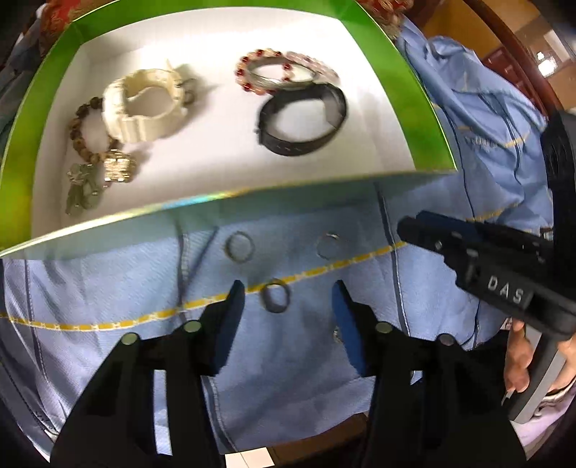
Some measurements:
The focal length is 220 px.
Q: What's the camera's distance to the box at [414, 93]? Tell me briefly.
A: Somewhere near 11.8 cm.
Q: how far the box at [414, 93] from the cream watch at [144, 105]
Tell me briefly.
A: It comes to 20.4 cm.
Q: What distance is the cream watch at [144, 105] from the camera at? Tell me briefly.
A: I'd say 12.7 cm.
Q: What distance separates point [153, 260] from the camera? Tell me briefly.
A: Point [153, 260] sits about 12.1 cm away.
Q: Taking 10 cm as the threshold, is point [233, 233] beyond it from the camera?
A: yep
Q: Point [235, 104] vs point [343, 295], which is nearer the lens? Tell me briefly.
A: Point [343, 295].
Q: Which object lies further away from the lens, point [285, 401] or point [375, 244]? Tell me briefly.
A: The farther one is point [375, 244].
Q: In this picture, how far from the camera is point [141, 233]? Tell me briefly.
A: It's about 9.0 cm away.
